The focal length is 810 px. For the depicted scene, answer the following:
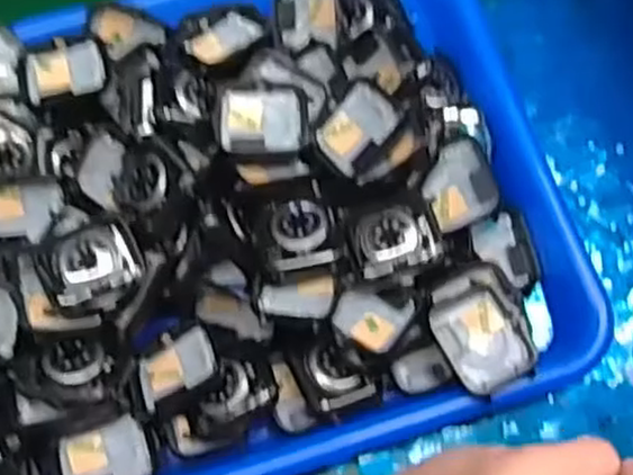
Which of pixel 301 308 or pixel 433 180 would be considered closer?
pixel 301 308

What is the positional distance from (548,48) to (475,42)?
0.046 metres

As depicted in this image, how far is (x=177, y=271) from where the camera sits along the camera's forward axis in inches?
13.94

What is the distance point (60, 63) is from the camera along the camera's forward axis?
0.394m

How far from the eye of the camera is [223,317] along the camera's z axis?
1.226 ft

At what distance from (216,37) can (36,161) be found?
4.26 inches

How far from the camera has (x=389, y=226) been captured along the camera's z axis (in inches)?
13.99

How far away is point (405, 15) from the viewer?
427 mm

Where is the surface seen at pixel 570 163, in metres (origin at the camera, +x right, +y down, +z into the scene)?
(0.129, -0.037, 0.406)

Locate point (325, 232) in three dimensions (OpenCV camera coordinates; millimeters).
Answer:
(4, -2, 352)

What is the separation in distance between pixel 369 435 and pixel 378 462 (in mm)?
13

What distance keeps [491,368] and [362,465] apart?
2.87 inches

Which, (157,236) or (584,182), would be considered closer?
(157,236)

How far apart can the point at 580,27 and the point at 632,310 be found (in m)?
0.157

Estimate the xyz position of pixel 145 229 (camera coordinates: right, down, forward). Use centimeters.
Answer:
(-7.4, -0.4, 35.2)

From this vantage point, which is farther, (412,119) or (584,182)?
(584,182)

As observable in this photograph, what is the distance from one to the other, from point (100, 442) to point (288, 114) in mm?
171

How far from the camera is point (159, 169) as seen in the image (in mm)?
355

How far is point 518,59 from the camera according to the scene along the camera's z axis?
426 millimetres

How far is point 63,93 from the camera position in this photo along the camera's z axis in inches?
15.20

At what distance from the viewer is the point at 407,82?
1.262 ft
